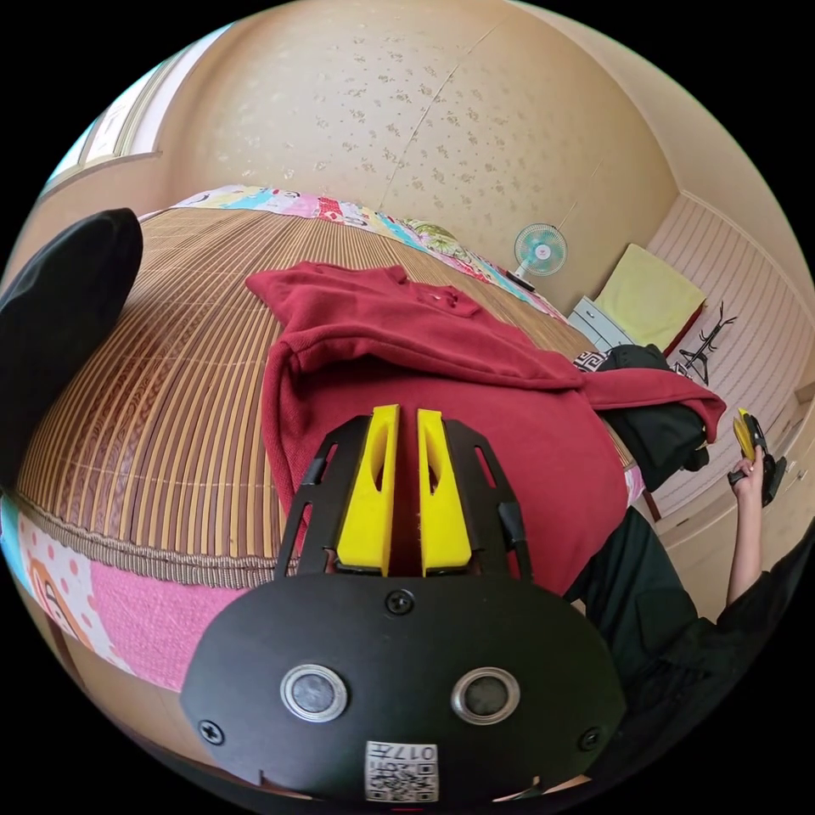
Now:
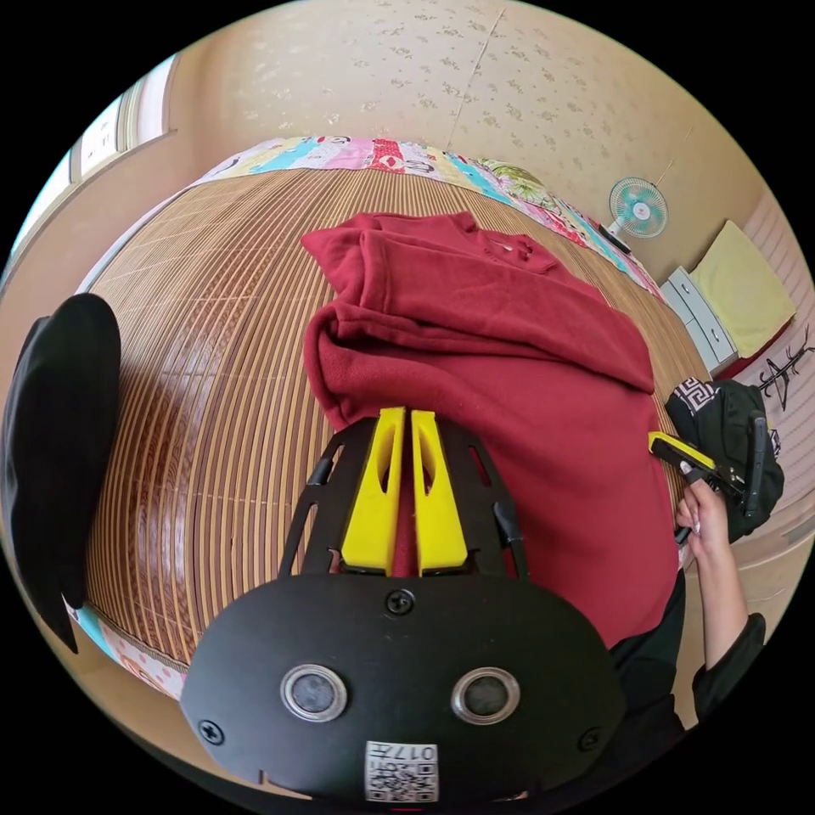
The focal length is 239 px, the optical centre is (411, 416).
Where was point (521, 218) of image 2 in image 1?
[434, 260]
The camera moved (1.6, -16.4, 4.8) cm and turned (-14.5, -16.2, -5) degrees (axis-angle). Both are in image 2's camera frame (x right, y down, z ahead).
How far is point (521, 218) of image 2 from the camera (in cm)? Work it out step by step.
Match in image 1: (434, 260)
Lens distortion: too large to triangulate
Depth ≈ 51.8 cm
